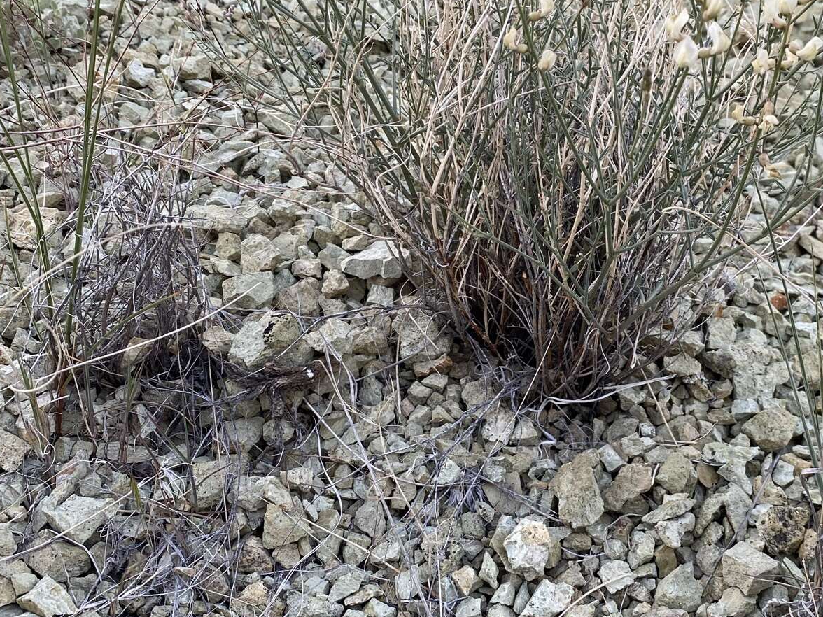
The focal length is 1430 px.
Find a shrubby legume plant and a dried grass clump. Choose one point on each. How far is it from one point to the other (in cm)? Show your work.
Shrubby legume plant: pixel (551, 32), depth ≈ 56.8 cm
Dried grass clump: pixel (134, 265), depth ≈ 59.7 cm
Offset across the image ≈ 19.6 cm
Depth offset = 59.7 - 56.8 = 2.9 cm
Total distance = √(offset across the image² + depth offset²) = √(19.6² + 2.9²) = 19.8 cm
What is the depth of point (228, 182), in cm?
66.9
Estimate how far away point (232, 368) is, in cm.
59.6
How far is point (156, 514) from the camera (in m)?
0.557
